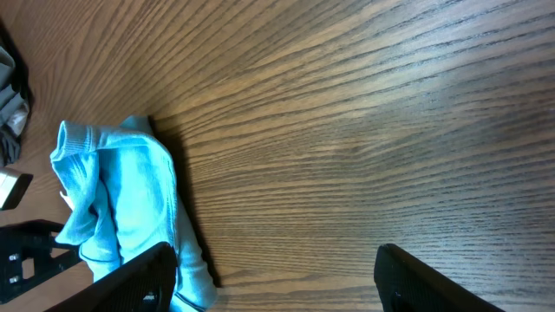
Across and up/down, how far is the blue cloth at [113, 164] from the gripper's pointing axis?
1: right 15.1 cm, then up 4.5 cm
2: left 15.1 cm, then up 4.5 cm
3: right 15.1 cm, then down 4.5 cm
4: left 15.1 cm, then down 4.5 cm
4
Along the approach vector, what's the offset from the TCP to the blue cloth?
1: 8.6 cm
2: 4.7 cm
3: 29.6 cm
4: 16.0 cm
4
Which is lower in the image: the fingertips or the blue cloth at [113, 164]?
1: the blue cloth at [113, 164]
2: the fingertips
2
